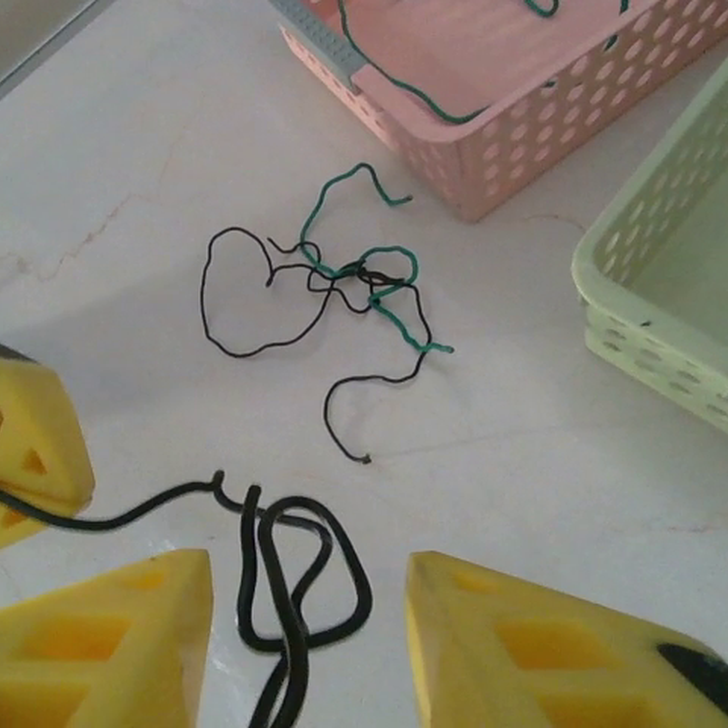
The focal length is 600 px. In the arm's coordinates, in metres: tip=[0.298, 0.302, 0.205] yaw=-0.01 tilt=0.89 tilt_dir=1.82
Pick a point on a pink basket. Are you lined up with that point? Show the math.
Pink basket: pixel (546, 105)
Spot straight below the gripper: (438, 595)
Offset right in the picture ≈ 0.068 m
Offset up in the picture ≈ 0.195 m
Picture right, in the arm's axes = (cos(yaw), sin(yaw)) = (cos(-0.01), sin(-0.01)) = (1.000, -0.010)
Picture up, in the arm's axes = (-sin(yaw), cos(yaw)) = (0.010, 1.000)
Move = offset right × picture right + offset up × picture up = 0.068 × (1.000, -0.010) + 0.195 × (0.010, 1.000) = (0.070, 0.194) m
New position = tip + move = (0.298, 0.302) + (0.070, 0.194) = (0.368, 0.496) m
Distance to move = √(0.070² + 0.194²) = 0.206 m
Lined up (within 0.02 m)? 0.206 ≥ 0.02, so no
